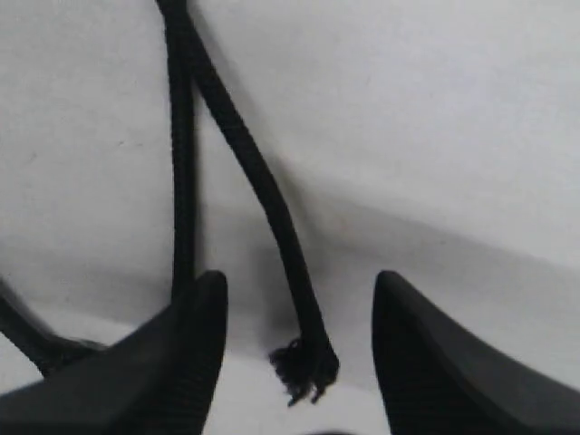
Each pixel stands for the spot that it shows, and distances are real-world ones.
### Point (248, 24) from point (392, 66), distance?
Around 4.2 cm

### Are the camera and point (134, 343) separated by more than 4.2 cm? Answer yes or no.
Yes

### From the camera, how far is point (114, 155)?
Around 13.6 cm

